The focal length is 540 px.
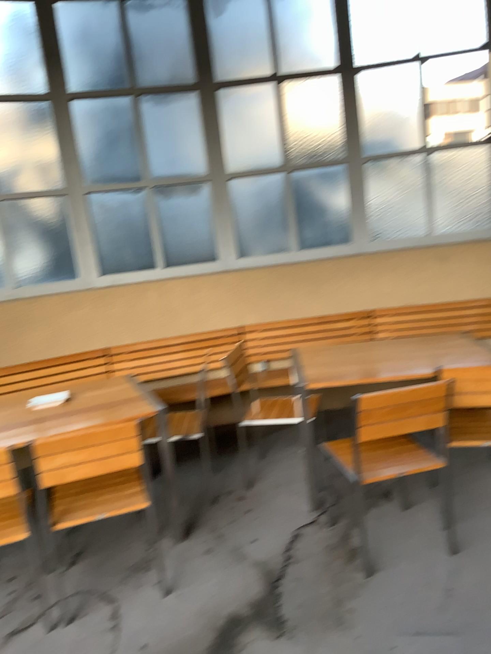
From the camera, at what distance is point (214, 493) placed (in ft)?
11.1

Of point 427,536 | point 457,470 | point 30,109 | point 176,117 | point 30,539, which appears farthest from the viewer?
point 176,117

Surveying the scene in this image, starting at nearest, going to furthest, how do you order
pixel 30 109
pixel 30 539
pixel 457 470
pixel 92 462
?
1. pixel 92 462
2. pixel 30 539
3. pixel 457 470
4. pixel 30 109

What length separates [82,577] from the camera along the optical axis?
264 centimetres

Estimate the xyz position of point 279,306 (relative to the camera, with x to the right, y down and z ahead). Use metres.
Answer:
(0.28, -0.11, 4.47)

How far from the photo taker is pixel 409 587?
91.3 inches

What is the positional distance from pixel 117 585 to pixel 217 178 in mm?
3090

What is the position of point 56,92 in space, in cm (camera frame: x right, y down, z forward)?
(-141, -171, 407)

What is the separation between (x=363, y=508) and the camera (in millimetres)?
2939

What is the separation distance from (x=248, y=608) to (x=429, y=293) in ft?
9.64

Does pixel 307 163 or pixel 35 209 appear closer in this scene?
pixel 35 209

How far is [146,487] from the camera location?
354 cm

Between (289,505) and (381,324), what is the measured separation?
6.13 feet

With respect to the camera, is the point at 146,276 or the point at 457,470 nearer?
the point at 457,470

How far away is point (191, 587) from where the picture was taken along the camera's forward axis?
248 cm

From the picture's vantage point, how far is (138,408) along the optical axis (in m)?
2.69

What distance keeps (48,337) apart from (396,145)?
10.3ft

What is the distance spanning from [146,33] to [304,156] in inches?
61.0

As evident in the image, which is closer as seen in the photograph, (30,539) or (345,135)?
(30,539)

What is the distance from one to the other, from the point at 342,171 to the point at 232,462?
98.3 inches

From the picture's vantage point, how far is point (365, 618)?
217 centimetres

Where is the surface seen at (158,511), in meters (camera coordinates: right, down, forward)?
(-0.50, 1.13, 3.19)

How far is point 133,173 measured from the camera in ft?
14.3
